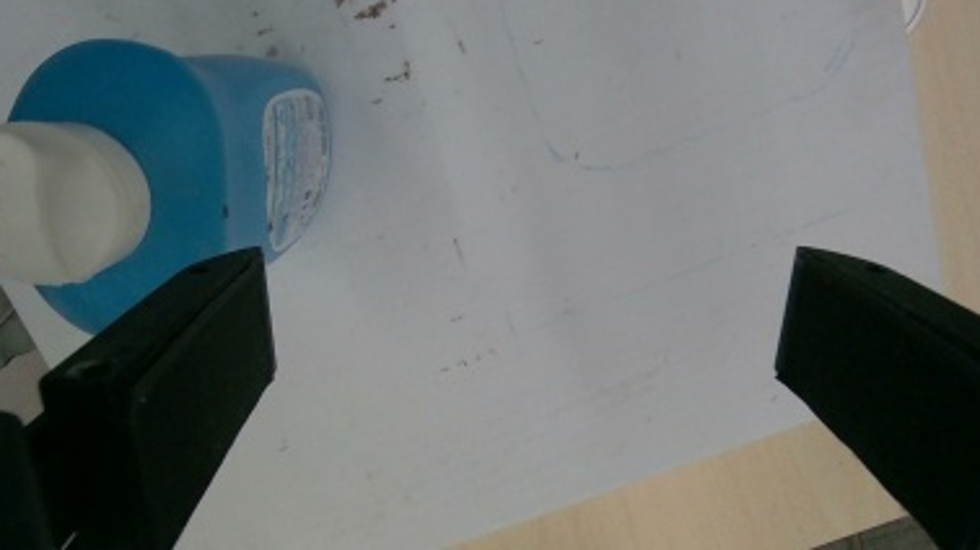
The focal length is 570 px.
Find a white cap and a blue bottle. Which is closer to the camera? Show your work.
White cap: at (45, 182), depth ≈ 10.7 cm
Blue bottle: at (213, 118), depth ≈ 14.2 cm
Comparison: 10.7 < 14.2
Closer to the camera: white cap
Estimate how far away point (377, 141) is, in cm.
29.5
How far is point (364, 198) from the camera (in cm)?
30.2
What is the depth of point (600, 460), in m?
0.347
